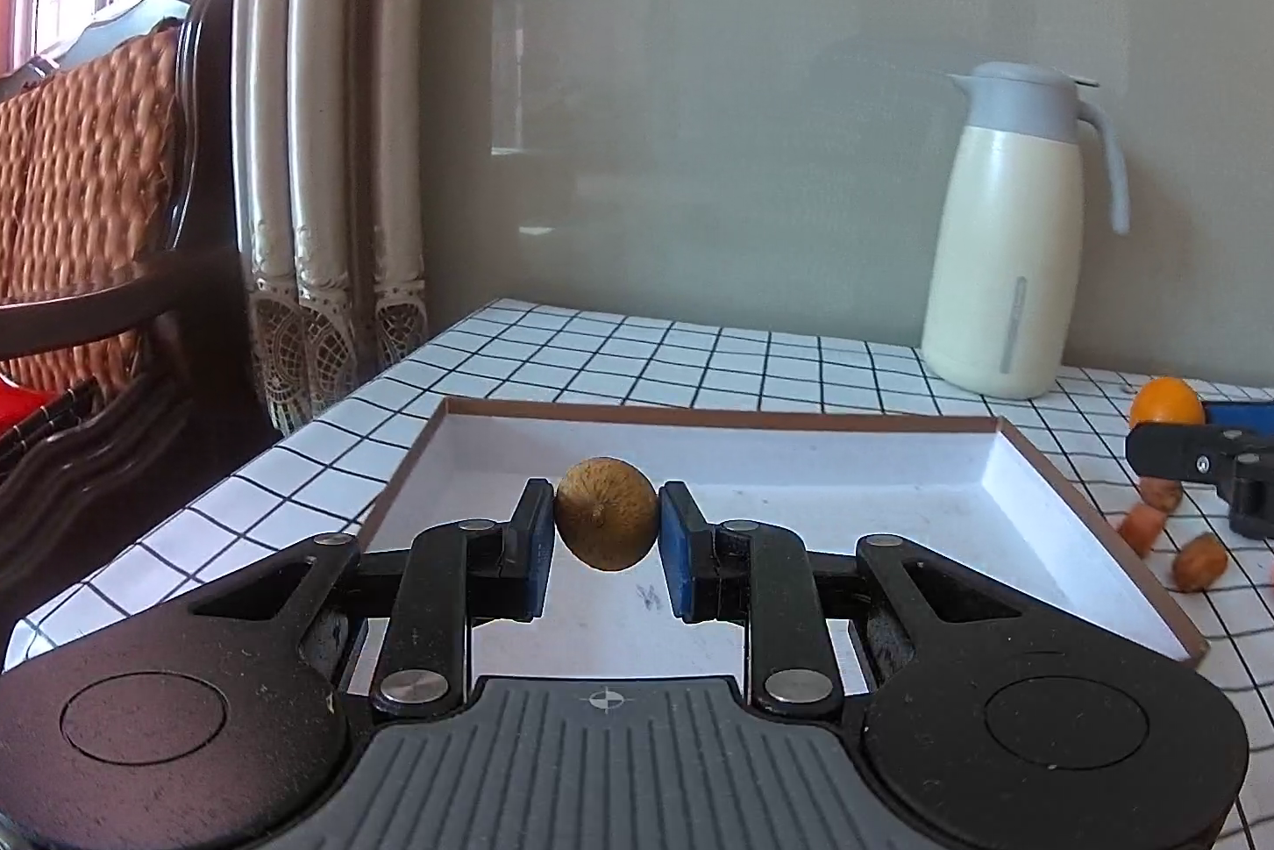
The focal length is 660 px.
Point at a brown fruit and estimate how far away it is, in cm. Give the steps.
Position in the image: (606, 515)
Edge pixels: (606, 457), (606, 571)
Size in the image = 571 − 457 = 114 px
Physical size ≈ 2.5 cm
Distance = focal length × physical size ÷ size in the image = 660 × 2.5 ÷ 114 = 14.5 cm
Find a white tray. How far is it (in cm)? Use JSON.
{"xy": [1038, 506], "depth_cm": 28.9}
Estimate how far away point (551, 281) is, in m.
0.70
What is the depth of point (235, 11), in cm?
55.7
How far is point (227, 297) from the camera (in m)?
0.65
